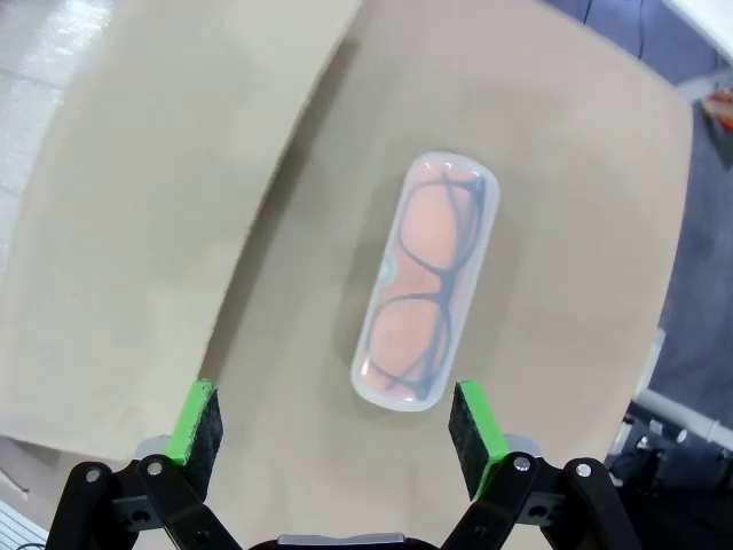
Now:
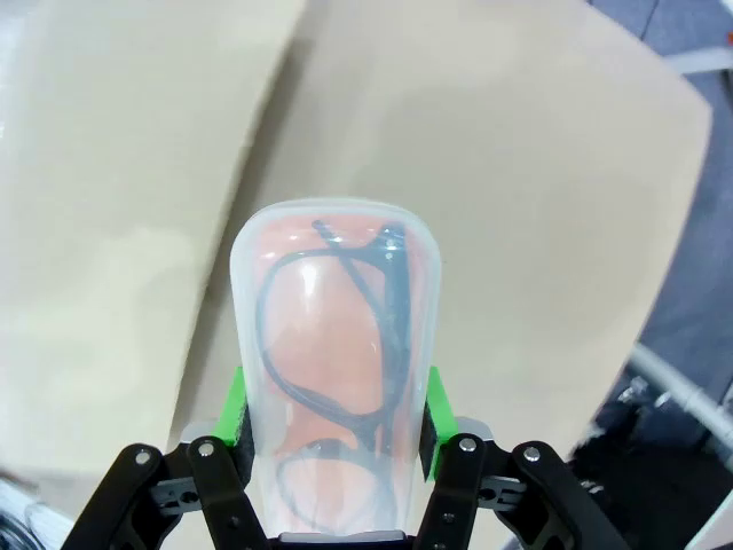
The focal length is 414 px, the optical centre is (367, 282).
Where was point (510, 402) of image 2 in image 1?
[554, 381]
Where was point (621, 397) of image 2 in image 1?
[640, 443]
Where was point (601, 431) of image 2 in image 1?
[621, 483]
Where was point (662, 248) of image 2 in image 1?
[671, 222]
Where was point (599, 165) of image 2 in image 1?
[605, 146]
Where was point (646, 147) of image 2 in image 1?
[642, 132]
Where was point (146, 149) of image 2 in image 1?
[222, 94]
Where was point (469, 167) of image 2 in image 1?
[496, 146]
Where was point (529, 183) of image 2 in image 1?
[548, 161]
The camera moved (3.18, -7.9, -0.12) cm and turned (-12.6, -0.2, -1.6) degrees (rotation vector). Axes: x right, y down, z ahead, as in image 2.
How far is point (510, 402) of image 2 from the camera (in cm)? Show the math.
In image 1: (554, 381)
Lens distortion: too large to triangulate
Depth by eye: about 30.1 cm
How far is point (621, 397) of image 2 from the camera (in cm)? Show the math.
In image 1: (640, 443)
Lens distortion: too large to triangulate
Depth by eye: about 137.9 cm
